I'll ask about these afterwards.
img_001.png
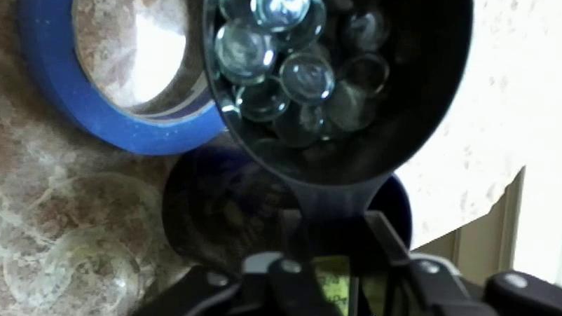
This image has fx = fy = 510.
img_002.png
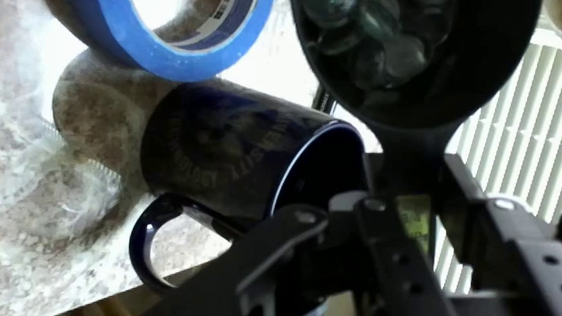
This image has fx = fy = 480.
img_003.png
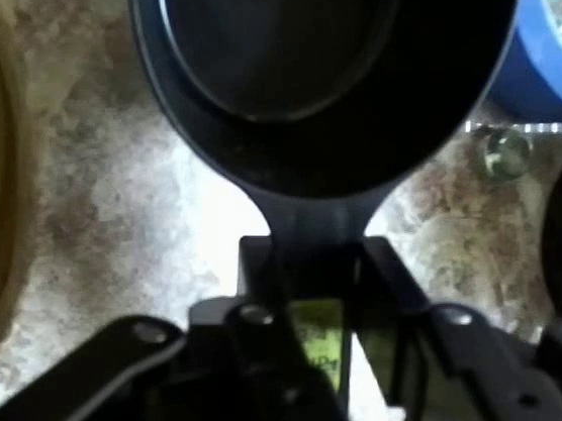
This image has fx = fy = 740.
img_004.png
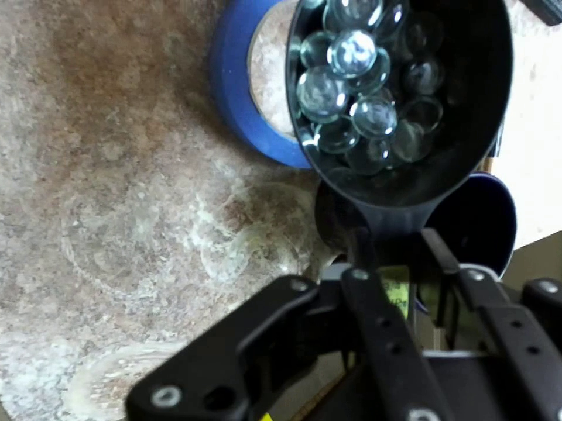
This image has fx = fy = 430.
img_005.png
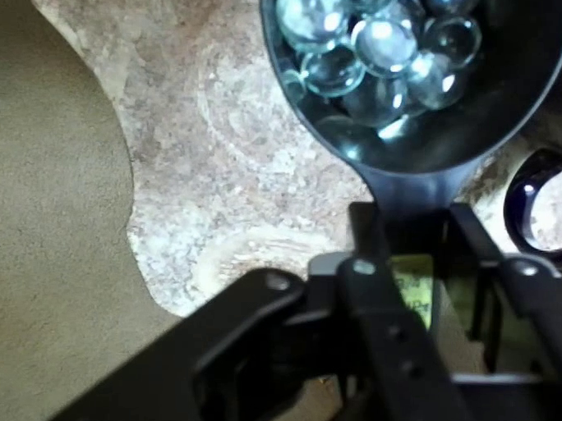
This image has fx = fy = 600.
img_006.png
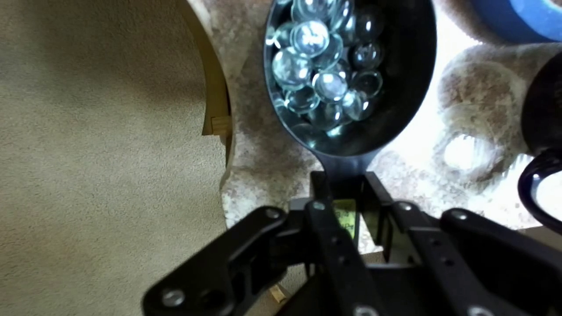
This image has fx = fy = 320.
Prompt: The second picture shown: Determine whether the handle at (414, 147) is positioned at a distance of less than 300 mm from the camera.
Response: Yes.

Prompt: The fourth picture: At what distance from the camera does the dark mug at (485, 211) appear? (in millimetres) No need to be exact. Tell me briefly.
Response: Somewhere near 240 mm.

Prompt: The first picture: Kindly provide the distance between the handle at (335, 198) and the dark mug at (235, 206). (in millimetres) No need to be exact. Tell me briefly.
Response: They're about 67 mm apart.

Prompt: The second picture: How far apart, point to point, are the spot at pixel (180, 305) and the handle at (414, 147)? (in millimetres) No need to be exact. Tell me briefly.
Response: Around 90 mm, point to point.

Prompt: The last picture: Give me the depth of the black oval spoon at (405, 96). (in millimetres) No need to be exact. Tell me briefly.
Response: Approximately 171 mm.

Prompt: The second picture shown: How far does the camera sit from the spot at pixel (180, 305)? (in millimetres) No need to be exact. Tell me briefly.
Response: Around 93 mm.

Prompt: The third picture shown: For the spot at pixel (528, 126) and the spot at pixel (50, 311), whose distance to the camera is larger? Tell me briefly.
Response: The spot at pixel (528, 126) is the more distant one.

